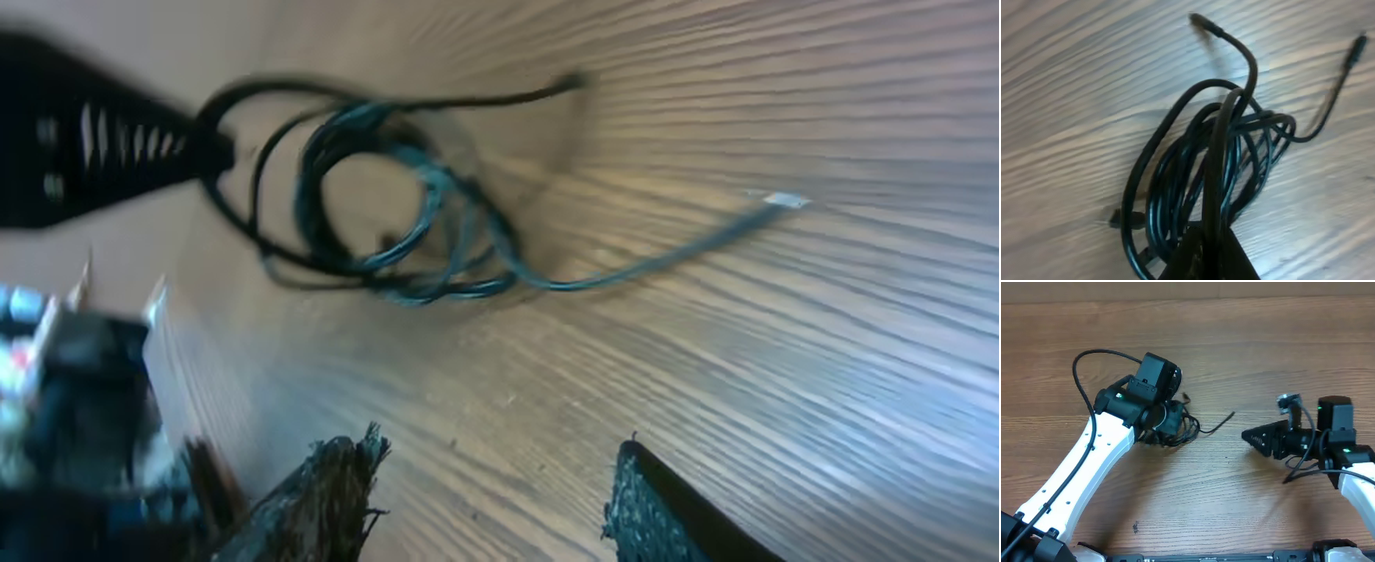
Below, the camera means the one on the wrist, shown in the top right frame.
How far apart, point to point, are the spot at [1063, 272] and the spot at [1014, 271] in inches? 1.6 in
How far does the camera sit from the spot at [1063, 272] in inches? 10.0 in
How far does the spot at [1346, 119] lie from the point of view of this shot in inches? 9.5 in
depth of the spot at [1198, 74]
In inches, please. 9.5 in
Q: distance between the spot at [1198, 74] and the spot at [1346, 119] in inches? 5.4 in
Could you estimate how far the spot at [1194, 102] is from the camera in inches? 9.6 in
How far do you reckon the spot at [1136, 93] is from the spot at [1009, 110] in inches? 4.2 in
